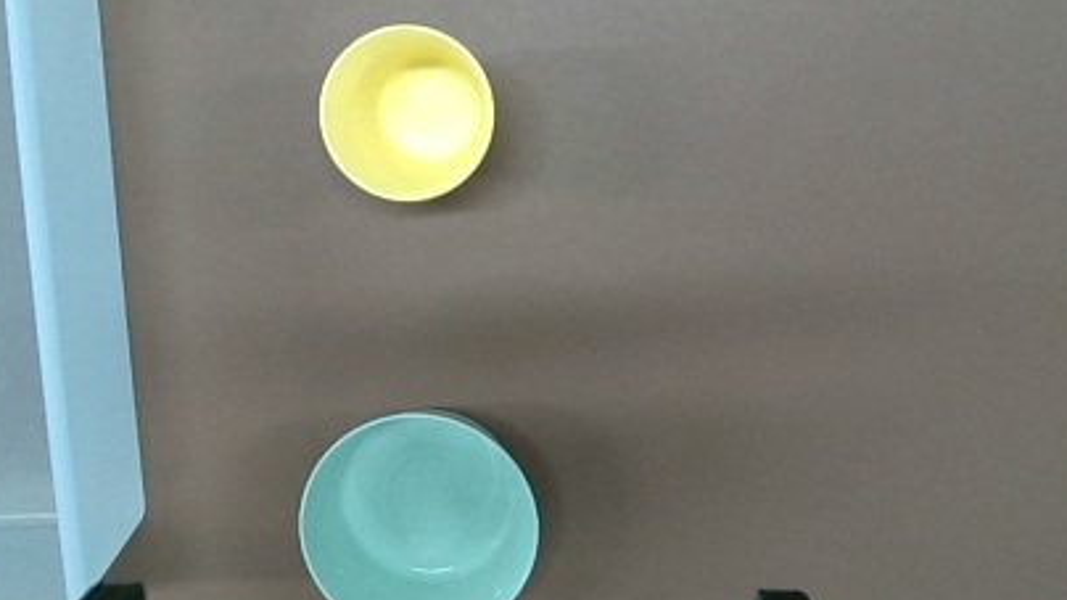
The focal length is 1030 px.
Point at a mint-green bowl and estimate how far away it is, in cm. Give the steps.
Position in the image: (421, 529)
Opposite edges: (314, 580), (522, 476)
Size in the image = √((522 - 314)² + (580 - 476)²) = 233 px
Actual size ≈ 12.0 cm
Depth = focal length × actual size / size in the image = 1030 × 12.0 / 233 = 53.0 cm
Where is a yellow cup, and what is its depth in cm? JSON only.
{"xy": [402, 99], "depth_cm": 52.3}
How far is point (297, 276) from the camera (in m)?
0.541
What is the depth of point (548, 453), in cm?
55.0
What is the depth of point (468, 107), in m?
0.523
